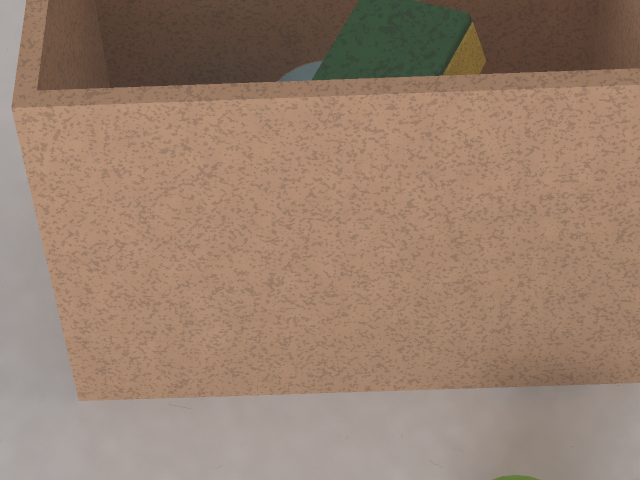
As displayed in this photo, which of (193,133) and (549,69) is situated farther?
(549,69)

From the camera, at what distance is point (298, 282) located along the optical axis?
3.175 ft

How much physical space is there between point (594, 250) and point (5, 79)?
1.410 feet

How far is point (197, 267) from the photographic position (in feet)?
3.145

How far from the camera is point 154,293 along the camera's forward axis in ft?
3.193

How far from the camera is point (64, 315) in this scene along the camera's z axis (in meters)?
0.986

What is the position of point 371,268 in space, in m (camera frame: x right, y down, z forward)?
(0.025, 0.014, 0.960)

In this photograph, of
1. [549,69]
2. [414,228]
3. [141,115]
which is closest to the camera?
[141,115]

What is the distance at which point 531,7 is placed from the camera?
1085mm

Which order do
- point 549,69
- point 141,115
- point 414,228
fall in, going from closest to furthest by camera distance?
point 141,115
point 414,228
point 549,69

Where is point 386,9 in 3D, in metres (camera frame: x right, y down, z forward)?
(0.034, -0.117, 0.992)

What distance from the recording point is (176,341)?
1002 millimetres

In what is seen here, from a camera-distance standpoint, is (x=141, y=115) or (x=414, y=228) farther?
(x=414, y=228)

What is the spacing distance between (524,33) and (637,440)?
0.244 metres

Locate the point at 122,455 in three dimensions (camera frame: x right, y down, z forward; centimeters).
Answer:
(-10.3, 11.2, 101.5)

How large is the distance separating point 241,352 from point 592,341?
0.595ft

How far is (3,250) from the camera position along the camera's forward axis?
1114 millimetres

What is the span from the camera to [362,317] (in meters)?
0.989

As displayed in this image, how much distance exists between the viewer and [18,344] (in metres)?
1.068

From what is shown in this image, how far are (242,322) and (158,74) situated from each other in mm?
197

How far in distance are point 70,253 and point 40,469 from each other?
0.428 ft

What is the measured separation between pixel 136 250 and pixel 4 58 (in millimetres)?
315

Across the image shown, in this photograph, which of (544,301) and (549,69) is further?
(549,69)
